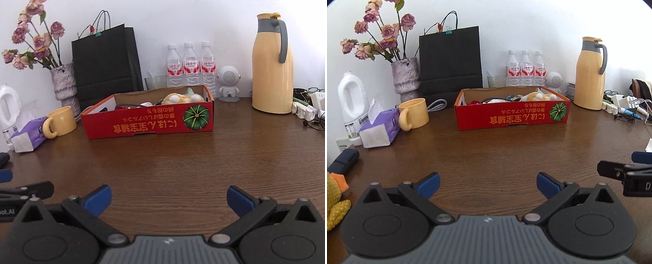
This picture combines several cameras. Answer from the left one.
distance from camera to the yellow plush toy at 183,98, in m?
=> Approximately 0.418 m
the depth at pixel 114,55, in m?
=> Approximately 0.575 m
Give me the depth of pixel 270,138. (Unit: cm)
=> Approximately 32.8 cm
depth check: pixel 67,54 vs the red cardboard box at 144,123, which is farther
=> Pixel 67,54
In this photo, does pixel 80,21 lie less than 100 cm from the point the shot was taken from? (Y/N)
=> Y
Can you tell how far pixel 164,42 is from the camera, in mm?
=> Approximately 635 mm
